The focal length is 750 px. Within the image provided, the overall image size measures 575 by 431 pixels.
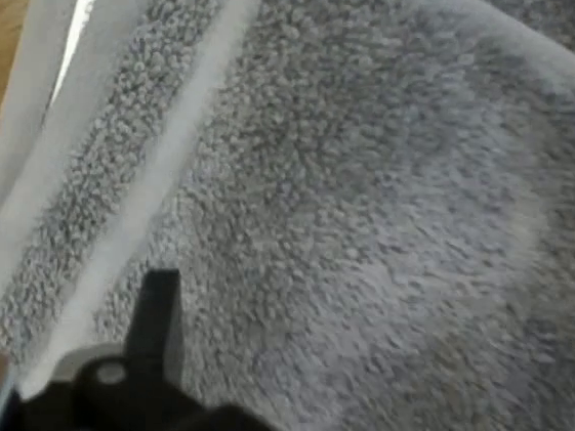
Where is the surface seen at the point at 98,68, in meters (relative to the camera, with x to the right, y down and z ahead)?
(-0.050, -0.039, 0.199)

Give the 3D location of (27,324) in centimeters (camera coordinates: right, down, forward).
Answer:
(-7.5, 3.1, 21.5)

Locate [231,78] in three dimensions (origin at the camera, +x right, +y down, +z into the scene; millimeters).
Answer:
(-15, -36, 195)

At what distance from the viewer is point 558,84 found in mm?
188

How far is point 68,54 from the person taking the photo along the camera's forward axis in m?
0.207

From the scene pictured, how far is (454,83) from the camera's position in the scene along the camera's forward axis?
0.628 feet

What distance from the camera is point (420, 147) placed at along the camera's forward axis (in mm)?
197

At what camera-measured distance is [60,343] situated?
21.5 cm

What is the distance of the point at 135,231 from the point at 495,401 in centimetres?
11.0

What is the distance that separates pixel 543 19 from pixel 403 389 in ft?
0.346

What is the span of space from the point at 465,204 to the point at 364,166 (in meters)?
0.028

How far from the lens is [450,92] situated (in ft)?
0.631

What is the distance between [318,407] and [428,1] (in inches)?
4.54

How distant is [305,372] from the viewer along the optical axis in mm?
214

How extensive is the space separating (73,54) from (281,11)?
0.058m

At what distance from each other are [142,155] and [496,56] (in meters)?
0.095

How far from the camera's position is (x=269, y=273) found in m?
0.208

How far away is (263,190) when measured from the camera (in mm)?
204
